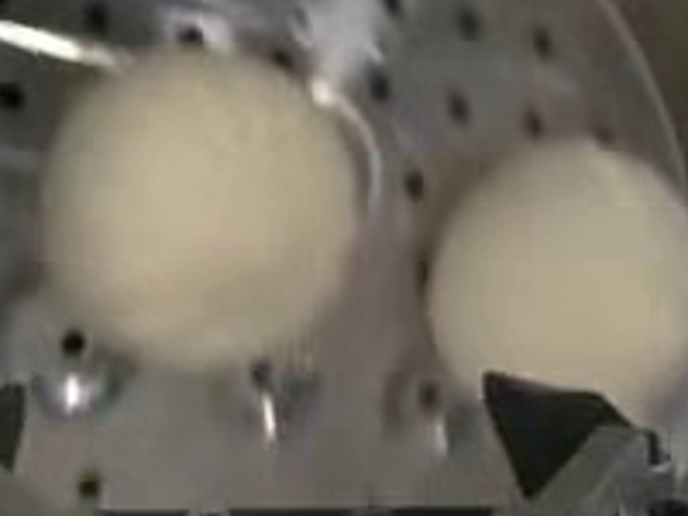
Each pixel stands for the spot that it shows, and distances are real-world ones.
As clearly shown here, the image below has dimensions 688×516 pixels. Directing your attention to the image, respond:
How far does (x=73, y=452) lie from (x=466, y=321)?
0.344 ft

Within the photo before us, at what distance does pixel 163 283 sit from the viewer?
9.50 inches

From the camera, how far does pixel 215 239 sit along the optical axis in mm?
240

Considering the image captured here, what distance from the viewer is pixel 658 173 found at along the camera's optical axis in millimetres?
341

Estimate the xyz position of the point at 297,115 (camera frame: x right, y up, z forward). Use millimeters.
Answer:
(-11, 32, 253)

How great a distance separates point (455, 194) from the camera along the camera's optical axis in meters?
0.320

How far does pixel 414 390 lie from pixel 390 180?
0.059 metres

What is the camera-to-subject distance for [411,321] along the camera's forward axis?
1.048ft

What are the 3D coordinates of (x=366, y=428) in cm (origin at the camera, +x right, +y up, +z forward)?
(0.5, -4.6, 31.9)

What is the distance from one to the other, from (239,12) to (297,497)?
0.130m

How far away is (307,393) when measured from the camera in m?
0.310

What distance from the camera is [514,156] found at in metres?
0.322

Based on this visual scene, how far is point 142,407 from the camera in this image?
0.949 ft

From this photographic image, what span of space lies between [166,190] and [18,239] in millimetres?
51

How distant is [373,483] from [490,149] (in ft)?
0.320

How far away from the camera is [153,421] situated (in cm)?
29.2

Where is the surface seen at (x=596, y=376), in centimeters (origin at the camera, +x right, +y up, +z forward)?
(6.0, -2.8, 29.0)
